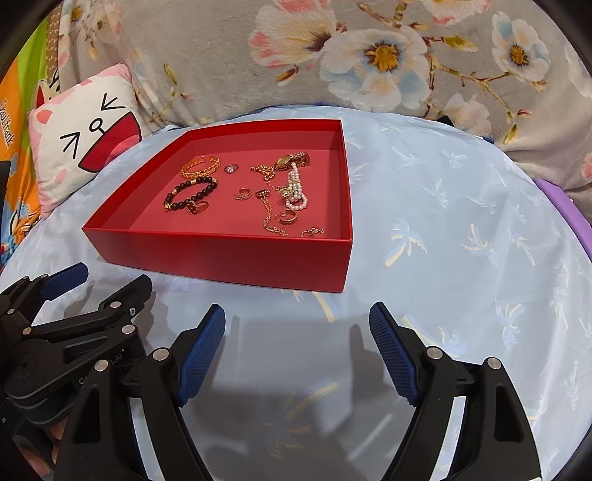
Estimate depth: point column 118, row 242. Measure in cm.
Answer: From the viewpoint of this photo, point column 118, row 242 is 14.9 cm away.
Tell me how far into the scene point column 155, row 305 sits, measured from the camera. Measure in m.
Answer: Relative to the camera, point column 155, row 305 sits at a depth of 0.147 m.
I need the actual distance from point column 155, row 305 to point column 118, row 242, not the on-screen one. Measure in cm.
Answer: distance from point column 155, row 305 to point column 118, row 242 is roughly 6.4 cm
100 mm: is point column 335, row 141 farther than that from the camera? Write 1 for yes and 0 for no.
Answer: 1
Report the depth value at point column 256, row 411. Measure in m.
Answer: Point column 256, row 411 appears at a camera distance of 0.099 m.
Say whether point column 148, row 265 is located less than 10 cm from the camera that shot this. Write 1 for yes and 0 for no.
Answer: 0
